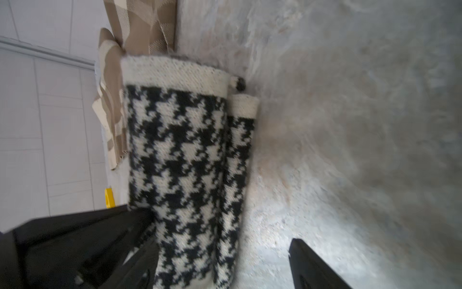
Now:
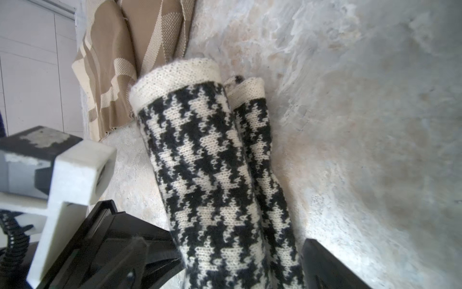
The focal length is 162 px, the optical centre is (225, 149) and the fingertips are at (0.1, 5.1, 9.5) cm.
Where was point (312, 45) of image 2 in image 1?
[266, 34]
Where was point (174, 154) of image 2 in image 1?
[149, 146]
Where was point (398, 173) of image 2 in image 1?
[360, 128]
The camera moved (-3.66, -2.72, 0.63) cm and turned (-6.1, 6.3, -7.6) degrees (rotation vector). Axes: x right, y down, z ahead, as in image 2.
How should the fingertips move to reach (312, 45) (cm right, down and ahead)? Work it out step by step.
Match in image 1: (266, 34)
Lens distortion: small
With the camera's turn undone = (266, 34) rotated by (6.1, -6.3, 7.6) degrees = (267, 16)
Shift in x = 267 - 312 = -45 px
Pixels from centre = 267 - 225 = 42 px
Depth = (focal length · move right - pixels from centre · move ahead) / shift = (162 · (-3.66) - 42 · 0.63) / (-45) = (-592.92 - 26.46) / (-45) = -619.38 / (-45) = 13.8 cm
Right of the camera ≈ 7.4 cm
Down from the camera ≈ -8.3 cm
From the fingertips = (right, down, depth) - fingertips = (7.4, -8.3, 13.8) - (0.1, 5.1, 9.5) = (7.3, -13.4, 4.3) cm
If I closed now, would that point be between the fingertips? no
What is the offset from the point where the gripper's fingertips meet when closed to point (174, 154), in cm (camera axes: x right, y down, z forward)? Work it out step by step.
Match in image 1: (149, 146)
Lens distortion: small
With the camera's turn undone = (149, 146) rotated by (6.1, -6.3, 7.6) degrees = (127, 116)
Shift in x = 127 - 174 = -47 px
Pixels from centre = 127 - 225 = -98 px
Depth = (focal length · move right - pixels from centre · move ahead) / shift = (162 · (-3.66) - (-98) · 0.63) / (-47) = (-592.92 - (-61.74)) / (-47) = -531.18 / (-47) = 11.3 cm
Right of the camera = (x - centre x) · depth / focal length = (174 - 225) · 11.3 / 162 = -3.6 cm
Down from the camera = (y - centre y) · depth / focal length = (154 - 149) · 11.3 / 162 = 0.3 cm
From the fingertips = (right, down, depth) - fingertips = (-3.6, 0.3, 11.3) - (0.1, 5.1, 9.5) = (-3.7, -4.8, 1.8) cm
If I closed now, would that point be between the fingertips? no
